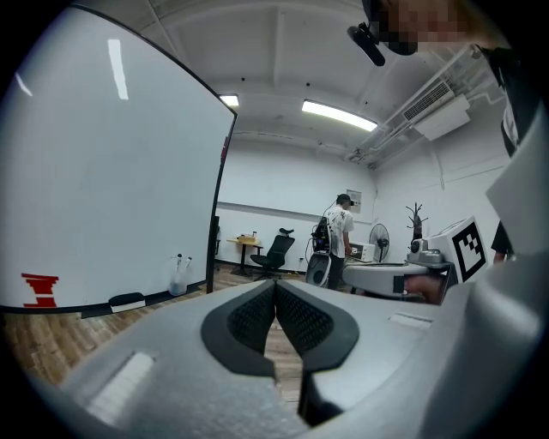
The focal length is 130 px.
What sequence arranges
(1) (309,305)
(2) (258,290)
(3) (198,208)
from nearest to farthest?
(1) (309,305) < (2) (258,290) < (3) (198,208)

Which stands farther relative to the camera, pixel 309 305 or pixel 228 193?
pixel 228 193

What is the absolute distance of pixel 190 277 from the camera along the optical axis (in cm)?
47.3

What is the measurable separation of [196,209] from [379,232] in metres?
3.514

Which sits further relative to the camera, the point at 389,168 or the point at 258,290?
the point at 389,168

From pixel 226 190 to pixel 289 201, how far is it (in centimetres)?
149.0

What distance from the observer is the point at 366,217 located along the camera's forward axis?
9.595 ft

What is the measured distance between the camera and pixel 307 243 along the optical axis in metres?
2.901

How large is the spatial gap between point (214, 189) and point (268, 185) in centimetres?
241.6

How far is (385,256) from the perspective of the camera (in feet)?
7.551

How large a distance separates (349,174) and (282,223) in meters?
2.131

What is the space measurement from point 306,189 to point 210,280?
2.756 m

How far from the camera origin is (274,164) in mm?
2914

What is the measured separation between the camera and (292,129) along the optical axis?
8.405 feet

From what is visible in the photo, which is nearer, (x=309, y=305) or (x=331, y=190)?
(x=309, y=305)

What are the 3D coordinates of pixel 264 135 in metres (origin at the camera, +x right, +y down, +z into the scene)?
(-0.214, -1.849, 2.656)

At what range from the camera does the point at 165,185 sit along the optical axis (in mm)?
365

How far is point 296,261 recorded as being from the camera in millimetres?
2892

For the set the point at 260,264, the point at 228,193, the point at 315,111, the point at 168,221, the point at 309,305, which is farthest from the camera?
the point at 228,193

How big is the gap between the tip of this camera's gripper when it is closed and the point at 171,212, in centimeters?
47.8

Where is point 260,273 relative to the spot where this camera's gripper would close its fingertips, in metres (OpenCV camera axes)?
(-0.299, 1.141, 2.502)

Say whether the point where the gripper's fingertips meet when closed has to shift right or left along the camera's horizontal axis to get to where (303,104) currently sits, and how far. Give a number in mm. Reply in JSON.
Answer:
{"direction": "right", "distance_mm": 405}

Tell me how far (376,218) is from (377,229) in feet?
1.104

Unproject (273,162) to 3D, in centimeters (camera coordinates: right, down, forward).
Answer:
(-2.0, -129.0, 291.4)

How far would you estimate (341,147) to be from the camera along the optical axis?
2.581m

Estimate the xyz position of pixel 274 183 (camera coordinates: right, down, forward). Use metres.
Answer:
(0.000, -0.762, 2.907)

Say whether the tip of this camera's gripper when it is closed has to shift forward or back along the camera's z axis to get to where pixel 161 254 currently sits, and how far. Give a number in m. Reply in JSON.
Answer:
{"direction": "forward", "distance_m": 0.257}
